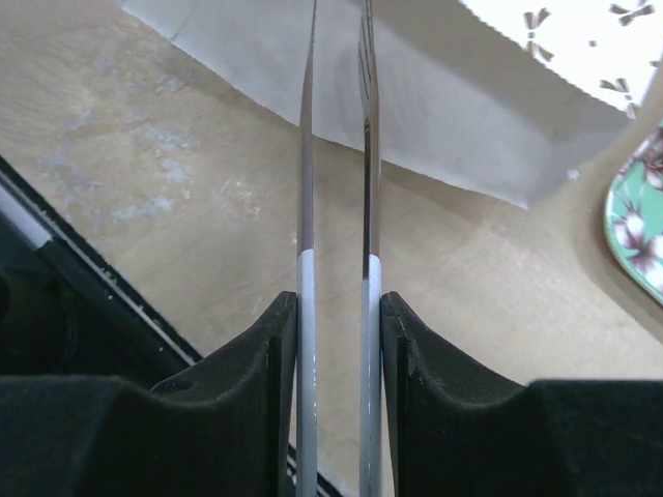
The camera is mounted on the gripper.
<question>Please compare the spot at (401, 309) and the spot at (28, 278) and say which is nearer to the camera.</question>
<answer>the spot at (401, 309)</answer>
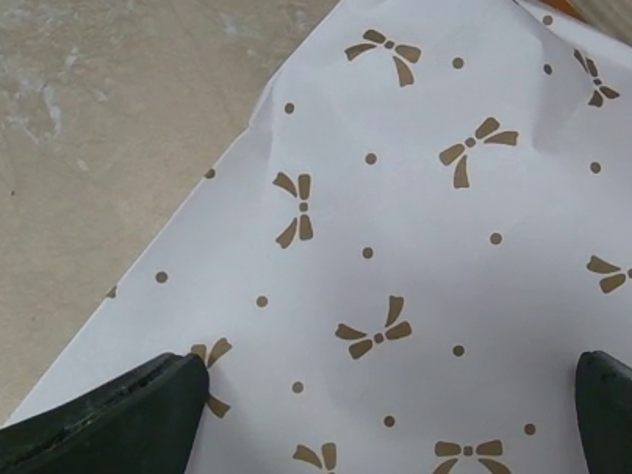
<question>Please compare the spot at (147, 227) and the spot at (457, 276) and say which is nearer to the camera.</question>
<answer>the spot at (457, 276)</answer>
